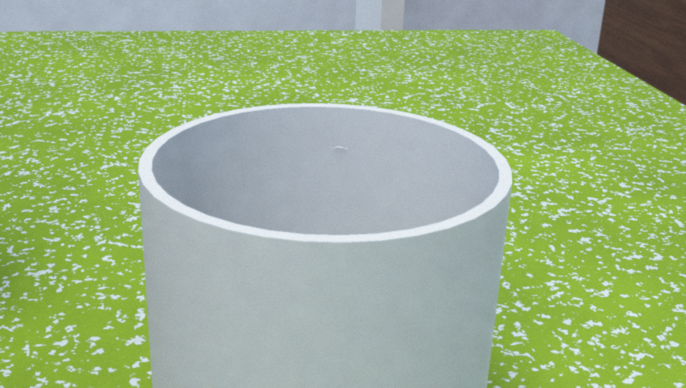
The segment joining the mug at <320, 284> and the spot at <170, 305> has a length of 0.040 m.
The mug at <320, 284> has a depth from the camera of 0.170 m.
Of the spot at <36, 9> and the spot at <336, 99>, the one in front from the camera's view is the spot at <336, 99>.
The z-distance from the camera to the spot at <205, 166> is 0.234 m.
